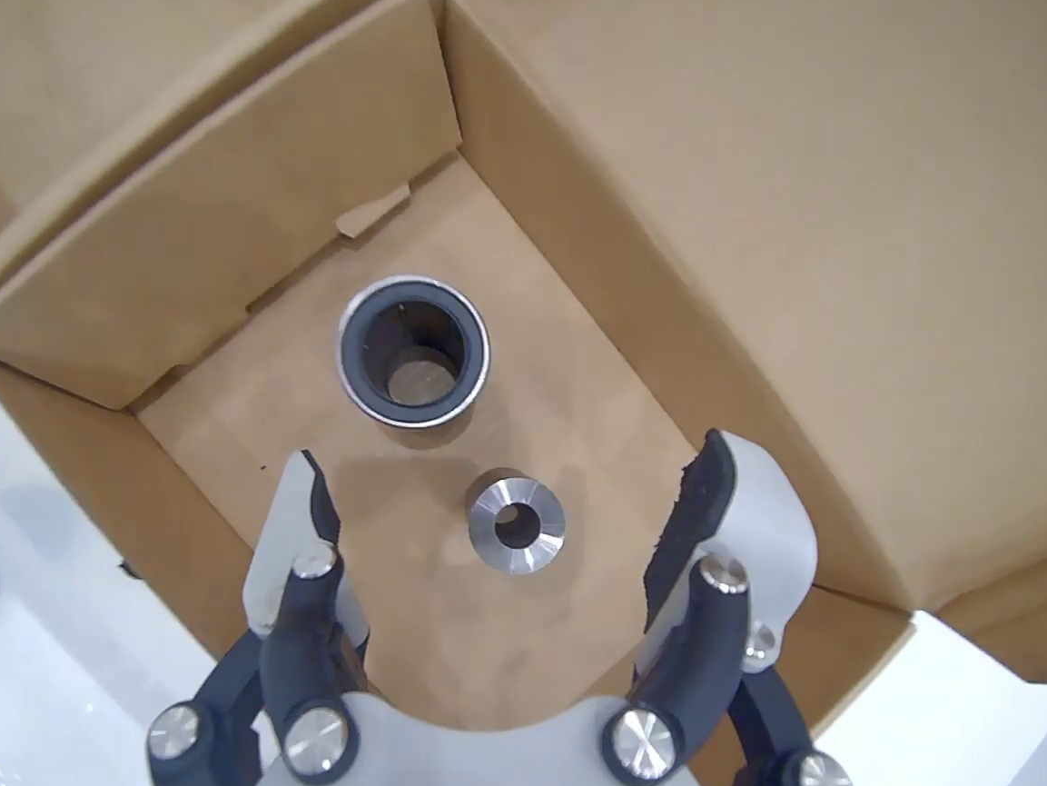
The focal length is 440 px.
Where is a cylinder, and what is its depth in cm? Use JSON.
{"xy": [410, 340], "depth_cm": 17.6}
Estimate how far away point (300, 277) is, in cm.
20.0
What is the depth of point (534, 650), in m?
0.216
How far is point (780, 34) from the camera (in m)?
0.111
